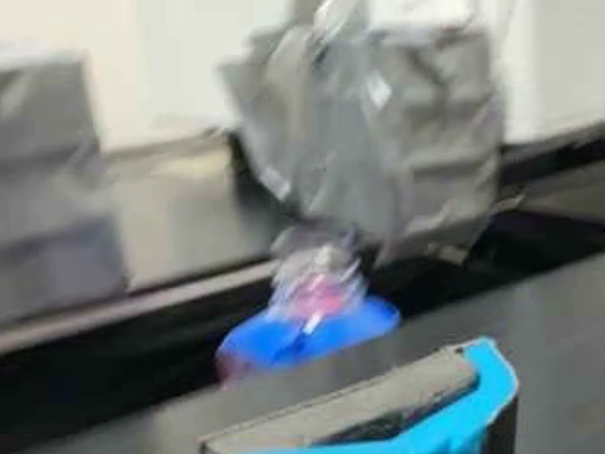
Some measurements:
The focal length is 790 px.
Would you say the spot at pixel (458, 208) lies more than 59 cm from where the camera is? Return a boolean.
false

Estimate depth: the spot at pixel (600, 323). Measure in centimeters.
Depth: 30.6 cm.

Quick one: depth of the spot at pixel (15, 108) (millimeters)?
The camera is 364 mm from the spot at pixel (15, 108).

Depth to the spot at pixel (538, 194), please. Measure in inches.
Somewhere near 22.8 in.

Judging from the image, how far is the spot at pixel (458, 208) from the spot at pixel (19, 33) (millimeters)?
Straight line: 782 mm.

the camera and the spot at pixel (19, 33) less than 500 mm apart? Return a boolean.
false

